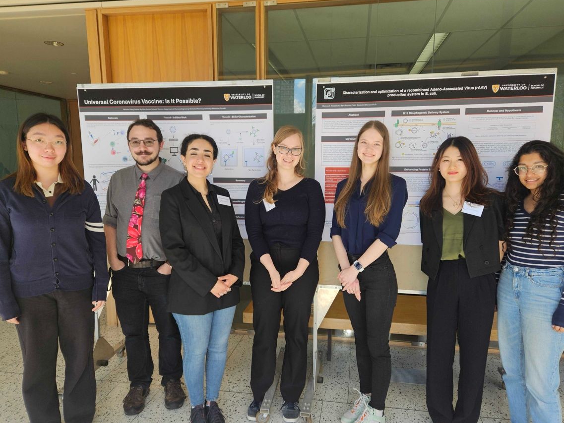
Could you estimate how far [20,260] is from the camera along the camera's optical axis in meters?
1.90

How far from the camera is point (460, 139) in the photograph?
204 centimetres

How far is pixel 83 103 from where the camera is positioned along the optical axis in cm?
300

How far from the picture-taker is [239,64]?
333cm

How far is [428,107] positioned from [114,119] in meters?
2.53

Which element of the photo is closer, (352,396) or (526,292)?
(526,292)

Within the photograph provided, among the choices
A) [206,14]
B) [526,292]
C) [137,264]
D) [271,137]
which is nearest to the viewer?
[526,292]

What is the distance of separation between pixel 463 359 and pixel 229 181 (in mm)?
2082

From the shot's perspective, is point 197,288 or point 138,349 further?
point 138,349

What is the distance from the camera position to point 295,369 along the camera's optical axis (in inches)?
87.5

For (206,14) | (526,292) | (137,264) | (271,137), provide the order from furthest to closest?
1. (206,14)
2. (271,137)
3. (137,264)
4. (526,292)

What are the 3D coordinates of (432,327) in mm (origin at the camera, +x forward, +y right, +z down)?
(2088, 931, 718)

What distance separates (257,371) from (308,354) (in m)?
1.10

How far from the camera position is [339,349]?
329 cm

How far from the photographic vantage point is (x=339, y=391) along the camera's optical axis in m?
2.63

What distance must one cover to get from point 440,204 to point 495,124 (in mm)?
848

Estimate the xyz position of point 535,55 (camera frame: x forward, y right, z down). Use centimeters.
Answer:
(294, 220, -135)

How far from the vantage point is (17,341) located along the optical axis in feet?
11.3

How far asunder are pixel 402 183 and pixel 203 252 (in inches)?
51.0

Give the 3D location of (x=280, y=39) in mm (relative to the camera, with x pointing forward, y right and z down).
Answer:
(3256, -11, -1610)

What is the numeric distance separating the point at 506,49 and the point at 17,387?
4922mm

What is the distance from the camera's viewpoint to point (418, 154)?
252cm

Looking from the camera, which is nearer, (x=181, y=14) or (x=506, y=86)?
(x=506, y=86)
